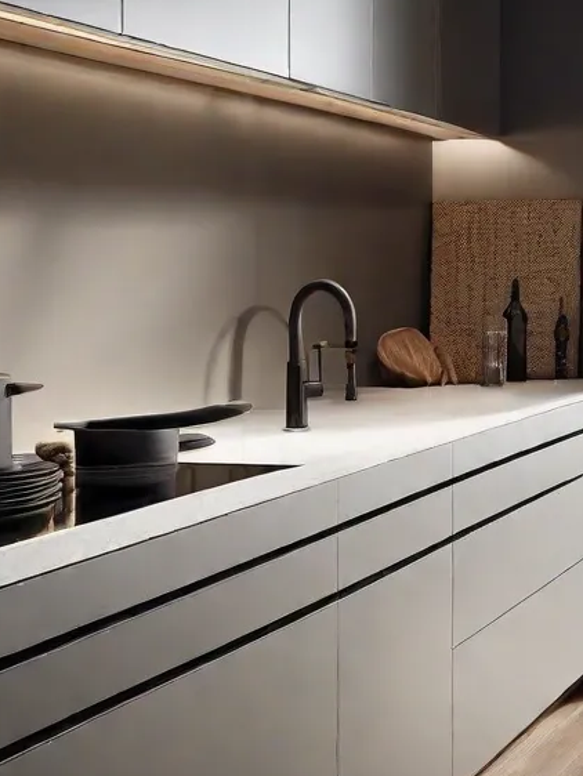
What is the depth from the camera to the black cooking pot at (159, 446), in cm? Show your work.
Edge pixels: (54, 428), (251, 404)
Physical size across the view ≈ 29.5 cm
Size in pixels = √((251 − 54)² + (428 − 404)²) = 198 px
Focal length ≈ 1520 px
Distance = focal length × physical size / size in pixels = 1520 × 29.5 / 198 = 226.5 cm
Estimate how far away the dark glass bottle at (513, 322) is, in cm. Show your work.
Edge pixels: (512, 278), (519, 381)
Physical size across the view ≈ 30.8 cm
Size in pixels = √((519 − 512)² + (381 − 278)²) = 103 px
Distance = focal length × physical size / size in pixels = 1520 × 30.8 / 103 = 454.5 cm
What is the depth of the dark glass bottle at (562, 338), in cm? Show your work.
Edge pixels: (562, 298), (561, 379)
Physical size across the view ≈ 24.0 cm
Size in pixels = √((562 − 561)² + (379 − 298)²) = 81 px
Distance = focal length × physical size / size in pixels = 1520 × 24.0 / 81 = 450.4 cm
